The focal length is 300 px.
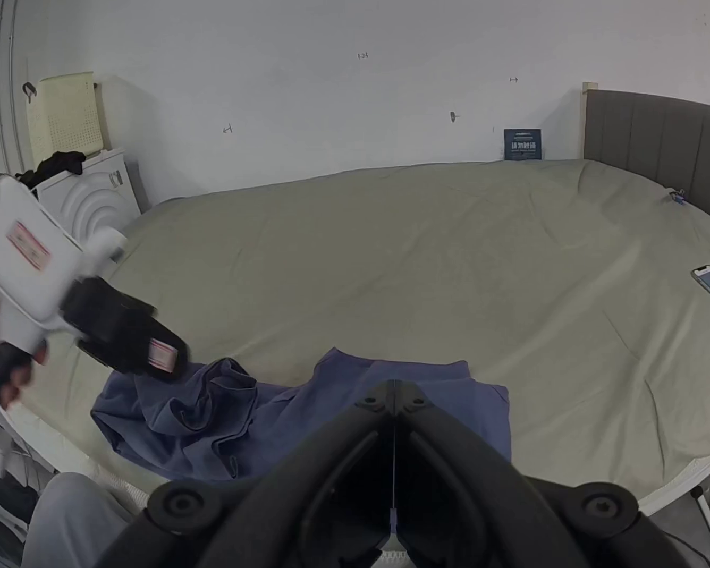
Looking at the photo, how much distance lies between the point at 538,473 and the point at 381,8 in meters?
1.36

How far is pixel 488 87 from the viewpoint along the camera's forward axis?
0.94m

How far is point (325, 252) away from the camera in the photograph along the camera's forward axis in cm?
57.0

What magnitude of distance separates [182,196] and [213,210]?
1.962 feet

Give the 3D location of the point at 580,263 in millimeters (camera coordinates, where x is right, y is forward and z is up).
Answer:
(364, 397, 25)

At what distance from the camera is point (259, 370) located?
0.35m

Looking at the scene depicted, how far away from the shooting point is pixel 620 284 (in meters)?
0.34

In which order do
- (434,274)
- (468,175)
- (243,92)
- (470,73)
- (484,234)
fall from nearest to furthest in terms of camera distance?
(434,274) → (484,234) → (468,175) → (470,73) → (243,92)

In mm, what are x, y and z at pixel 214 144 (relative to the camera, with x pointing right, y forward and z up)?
(-662, 1202, 611)

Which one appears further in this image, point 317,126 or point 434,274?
point 317,126

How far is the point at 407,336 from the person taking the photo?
36.2 centimetres

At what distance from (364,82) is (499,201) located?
0.76 meters

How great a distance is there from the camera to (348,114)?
3.546ft

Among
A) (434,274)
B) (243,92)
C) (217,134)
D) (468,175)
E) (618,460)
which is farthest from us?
(217,134)

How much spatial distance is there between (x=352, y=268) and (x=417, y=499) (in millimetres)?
444

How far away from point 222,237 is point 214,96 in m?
0.83

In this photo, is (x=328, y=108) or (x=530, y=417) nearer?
(x=530, y=417)

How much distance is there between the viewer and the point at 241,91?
1061 millimetres

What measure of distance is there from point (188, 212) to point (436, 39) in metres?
1.15

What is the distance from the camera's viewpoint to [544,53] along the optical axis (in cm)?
80.4

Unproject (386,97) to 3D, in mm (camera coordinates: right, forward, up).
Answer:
(104, 1025, 726)

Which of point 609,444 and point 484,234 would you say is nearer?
point 609,444

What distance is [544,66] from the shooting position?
0.84 m
